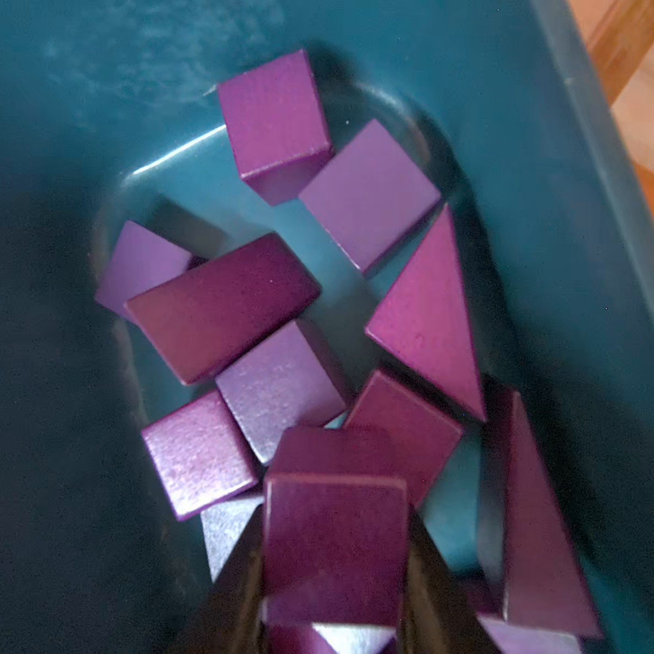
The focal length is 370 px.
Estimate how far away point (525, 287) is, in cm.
10.4
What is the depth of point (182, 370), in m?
0.103
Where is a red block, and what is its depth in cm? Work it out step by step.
Pixel: (419, 430)
Edges: (353, 406), (442, 468)
Span in the image = sqrt((442 - 353)^2 + (468 - 406)^2) = 108 px
Actual span: about 2.9 cm
Distance from the camera = focal length * actual span / span in the image = 370 * 2.9 / 108 = 9.9 cm
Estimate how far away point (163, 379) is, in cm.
14.4
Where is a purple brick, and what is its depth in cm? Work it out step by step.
Pixel: (219, 307)
Edges: (156, 349), (291, 251)
Span in the image = sqrt((291 - 156)^2 + (349 - 251)^2) = 167 px
Actual span: about 5.6 cm
Distance from the camera = focal length * actual span / span in the image = 370 * 5.6 / 167 = 12.4 cm
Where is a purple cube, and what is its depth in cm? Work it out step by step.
Pixel: (270, 101)
Edges: (231, 143), (324, 117)
Span in the image = sqrt((324 - 231)^2 + (143 - 117)^2) = 97 px
Actual span: about 3.0 cm
Distance from the camera = focal length * actual span / span in the image = 370 * 3.0 / 97 = 11.4 cm
